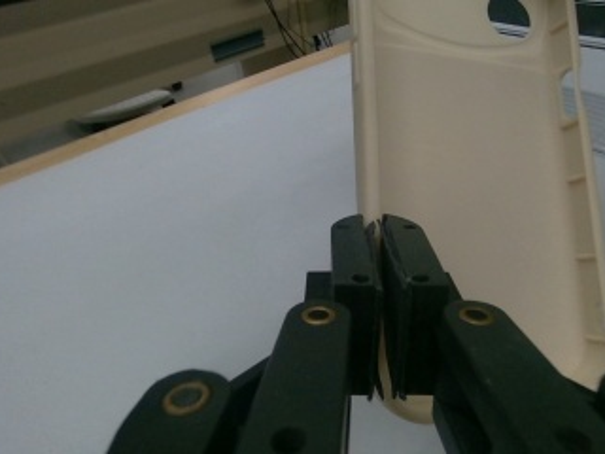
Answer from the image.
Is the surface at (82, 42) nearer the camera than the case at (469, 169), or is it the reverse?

The case at (469, 169).

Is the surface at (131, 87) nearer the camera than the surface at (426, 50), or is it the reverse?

The surface at (426, 50).

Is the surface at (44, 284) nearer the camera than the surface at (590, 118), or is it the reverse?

The surface at (44, 284).

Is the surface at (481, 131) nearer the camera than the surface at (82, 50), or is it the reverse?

The surface at (481, 131).

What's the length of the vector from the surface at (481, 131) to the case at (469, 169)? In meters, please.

0.020m.

